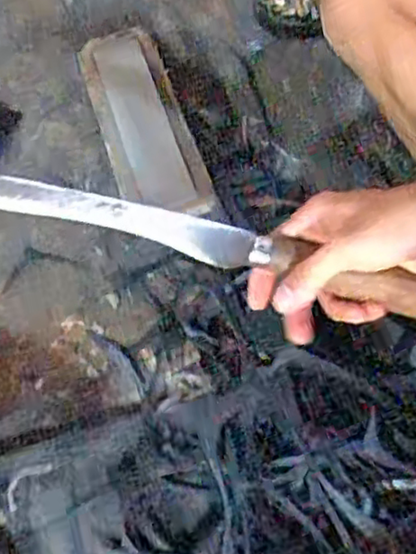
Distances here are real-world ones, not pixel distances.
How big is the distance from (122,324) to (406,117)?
1.069 ft

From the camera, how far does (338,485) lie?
0.555m

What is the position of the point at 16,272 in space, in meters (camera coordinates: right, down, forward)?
(-0.193, -0.006, 0.685)

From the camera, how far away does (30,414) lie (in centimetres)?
64.6

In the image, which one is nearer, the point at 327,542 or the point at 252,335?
the point at 327,542

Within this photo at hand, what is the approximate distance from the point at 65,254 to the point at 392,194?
0.366 meters

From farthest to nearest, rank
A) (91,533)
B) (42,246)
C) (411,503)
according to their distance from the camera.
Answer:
(42,246)
(91,533)
(411,503)

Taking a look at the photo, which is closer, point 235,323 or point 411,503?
point 411,503

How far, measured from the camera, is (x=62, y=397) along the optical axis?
0.648 meters

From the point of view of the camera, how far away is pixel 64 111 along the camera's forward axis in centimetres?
72.5

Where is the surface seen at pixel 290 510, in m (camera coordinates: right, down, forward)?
(0.065, 0.183, 0.566)

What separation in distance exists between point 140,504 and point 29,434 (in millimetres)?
122

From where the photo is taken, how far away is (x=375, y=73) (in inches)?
19.60

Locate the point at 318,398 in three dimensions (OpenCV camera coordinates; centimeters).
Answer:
(9.2, 10.0, 58.4)

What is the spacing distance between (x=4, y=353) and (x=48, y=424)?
0.270ft

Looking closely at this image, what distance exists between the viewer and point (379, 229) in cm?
41.3

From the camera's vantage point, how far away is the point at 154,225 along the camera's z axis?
450 millimetres

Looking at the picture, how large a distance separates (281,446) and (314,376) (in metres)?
0.064

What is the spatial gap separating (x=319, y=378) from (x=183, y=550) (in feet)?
0.591

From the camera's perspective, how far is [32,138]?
70.9 cm

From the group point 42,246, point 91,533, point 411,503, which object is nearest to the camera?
point 411,503

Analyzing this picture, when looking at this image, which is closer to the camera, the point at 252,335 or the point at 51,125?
the point at 252,335

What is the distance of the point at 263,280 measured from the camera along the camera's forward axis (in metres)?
0.465
